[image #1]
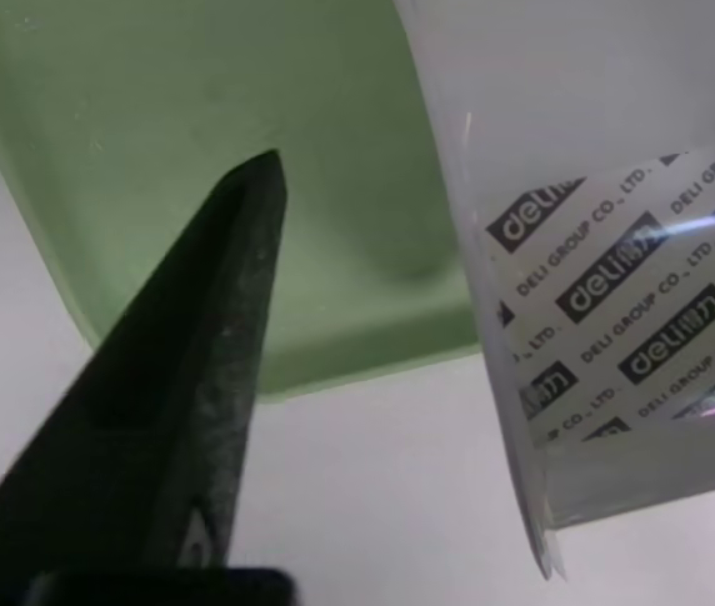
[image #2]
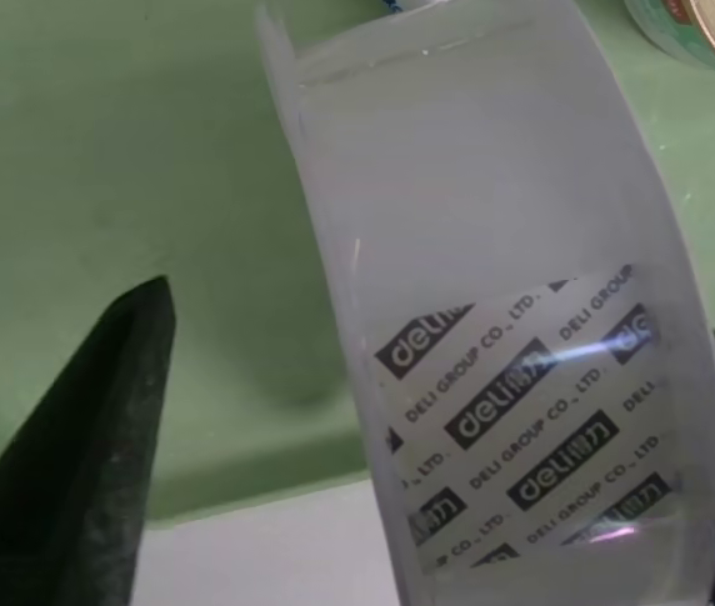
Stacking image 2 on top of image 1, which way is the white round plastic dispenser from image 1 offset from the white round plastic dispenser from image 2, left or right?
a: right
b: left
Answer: a
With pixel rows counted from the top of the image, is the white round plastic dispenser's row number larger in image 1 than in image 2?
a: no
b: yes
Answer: a
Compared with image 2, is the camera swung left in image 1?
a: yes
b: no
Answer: a
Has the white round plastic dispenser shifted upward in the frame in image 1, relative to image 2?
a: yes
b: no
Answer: a
